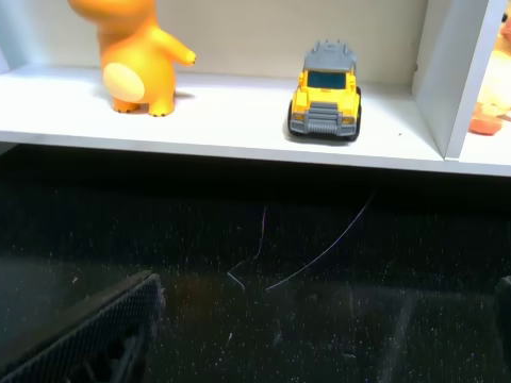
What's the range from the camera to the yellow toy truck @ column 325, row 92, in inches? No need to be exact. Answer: Approx. 11 inches
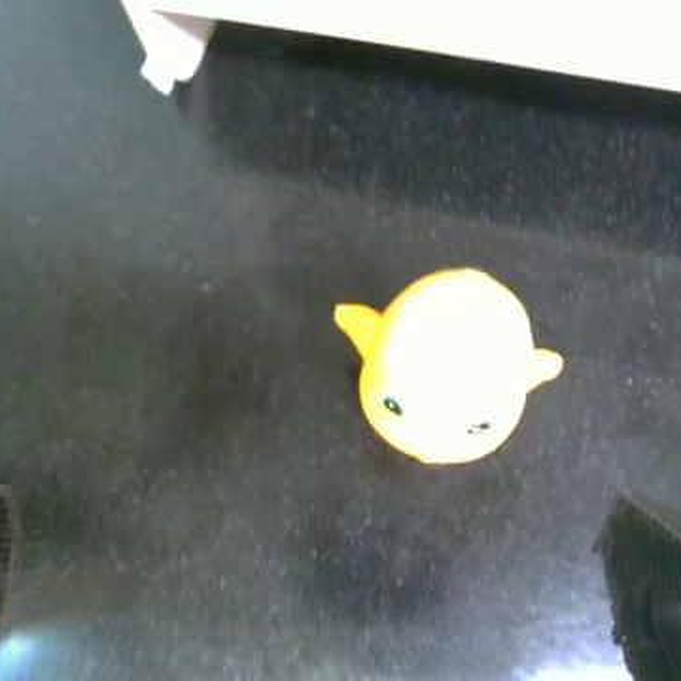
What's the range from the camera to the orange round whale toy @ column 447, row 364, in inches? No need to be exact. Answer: Approx. 8 inches
